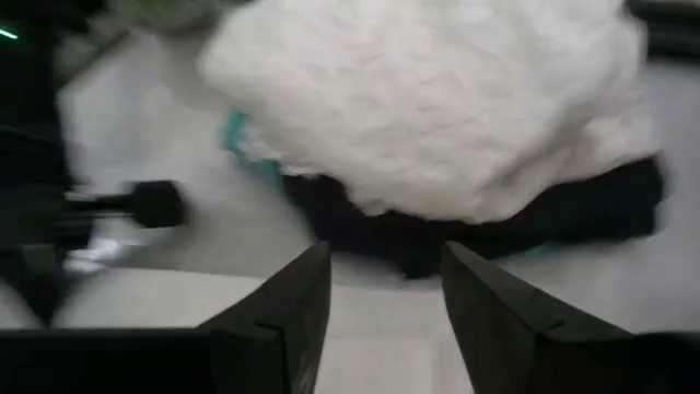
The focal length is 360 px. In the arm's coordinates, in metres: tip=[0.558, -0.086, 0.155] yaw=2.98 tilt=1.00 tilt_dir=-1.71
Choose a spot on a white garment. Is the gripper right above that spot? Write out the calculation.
White garment: at (455, 103)
Spot straight below the gripper: (380, 361)
Gap right in the image ≈ 0.033 m
Gap up in the image ≈ 0.074 m
Image right, in the arm's axes = (cos(yaw), sin(yaw)) = (cos(2.98), sin(2.98)) = (-0.987, 0.161)
Image up, in the arm's axes = (-sin(yaw), cos(yaw)) = (-0.161, -0.987)
Move = gap right × image right + gap up × image up = 0.033 × (-0.987, 0.161) + 0.074 × (-0.161, -0.987) = (-0.044, -0.068) m
Goal = tip + move = (0.558, -0.086) + (-0.044, -0.068) = (0.514, -0.154) m
Distance to move = √((-0.044)² + (-0.068)²) = 0.081 m
Lined up (within 0.02 m)? 0.081 ≥ 0.02, so no
